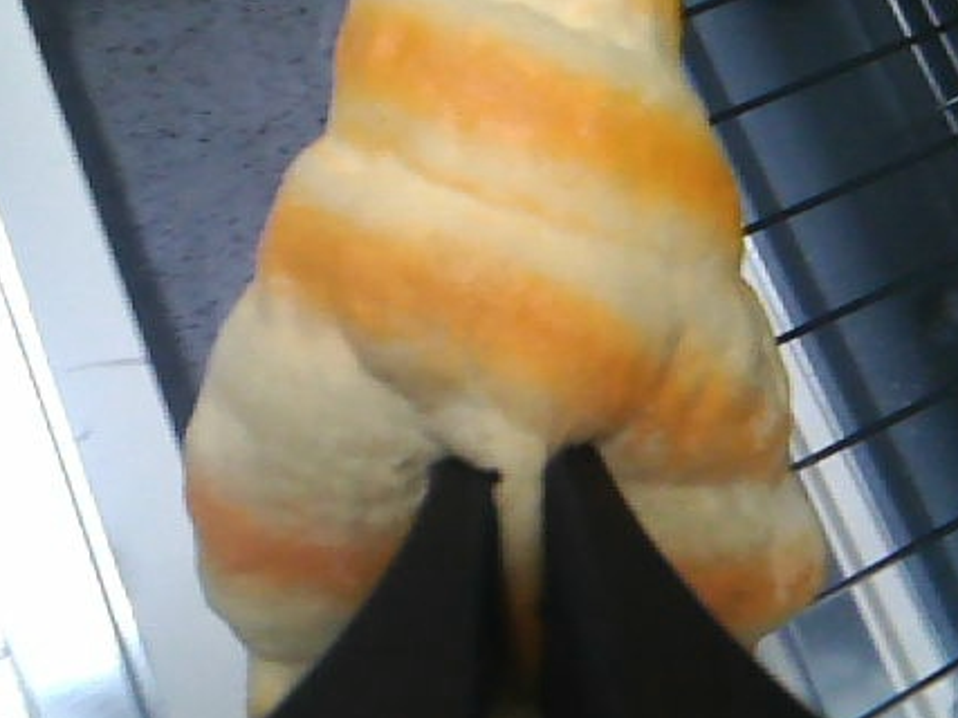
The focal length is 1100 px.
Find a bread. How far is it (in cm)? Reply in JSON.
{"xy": [499, 281], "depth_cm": 11.1}
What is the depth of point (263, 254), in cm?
12.4
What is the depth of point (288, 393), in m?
0.113
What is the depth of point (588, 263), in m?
0.115
